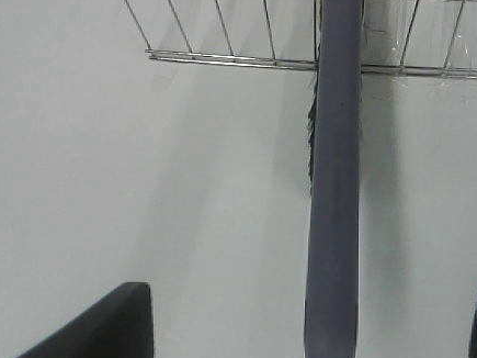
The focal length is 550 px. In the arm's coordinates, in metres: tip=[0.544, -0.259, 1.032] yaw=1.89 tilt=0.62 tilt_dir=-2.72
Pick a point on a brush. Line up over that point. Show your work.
Brush: at (332, 154)
Where the gripper would land: (325, 320)
Error right in the image ≈ 0.005 m
Error up in the image ≈ 0.089 m
Image right, in the arm's axes = (cos(yaw), sin(yaw)) = (cos(1.89), sin(1.89)) = (-0.314, 0.949)
Image up, in the arm's axes = (-sin(yaw), cos(yaw)) = (-0.949, -0.314)
Move = error right × image right + error up × image up = 0.005 × (-0.314, 0.949) + 0.089 × (-0.949, -0.314) = (-0.086, -0.023) m
New position = tip + move = (0.544, -0.259) + (-0.086, -0.023) = (0.458, -0.282) m
Length of the move = √((-0.086)² + (-0.023)²) = 0.089 m
Lined up before moving (within 0.02 m)? 0.089 ≥ 0.02, so no
